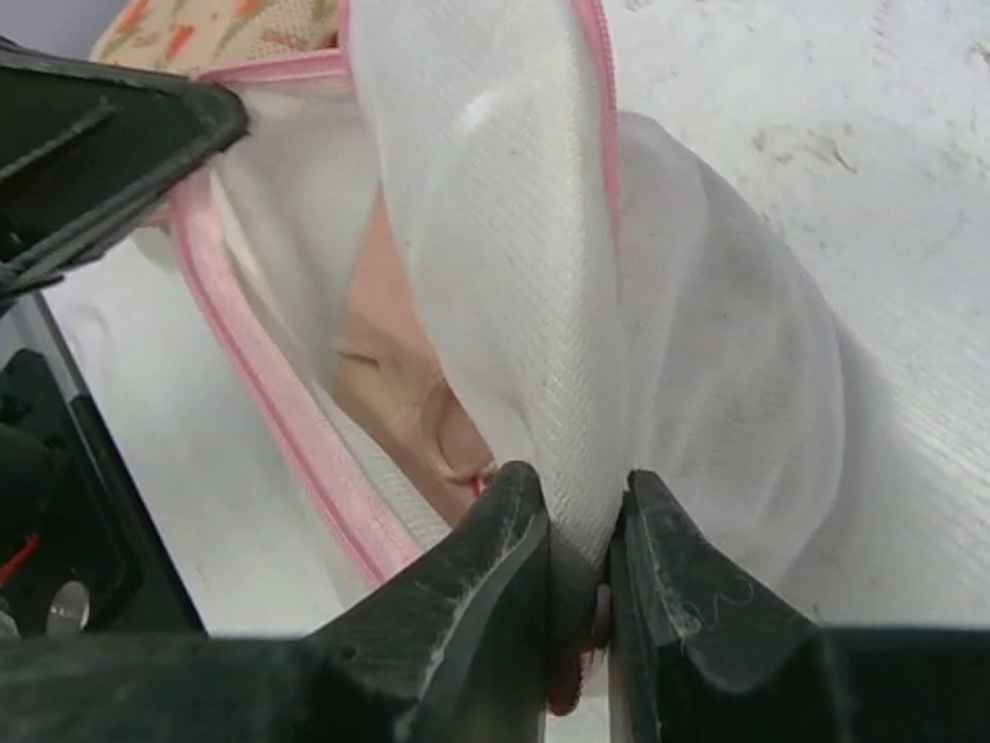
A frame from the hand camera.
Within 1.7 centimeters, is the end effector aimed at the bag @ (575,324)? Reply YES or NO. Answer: NO.
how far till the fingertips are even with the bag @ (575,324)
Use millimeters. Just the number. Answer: 5
